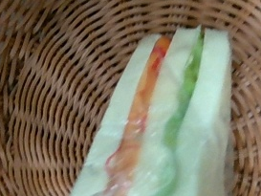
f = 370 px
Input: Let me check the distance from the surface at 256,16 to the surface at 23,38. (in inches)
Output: 5.5 inches
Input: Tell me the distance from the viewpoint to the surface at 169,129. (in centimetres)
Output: 14.8 centimetres
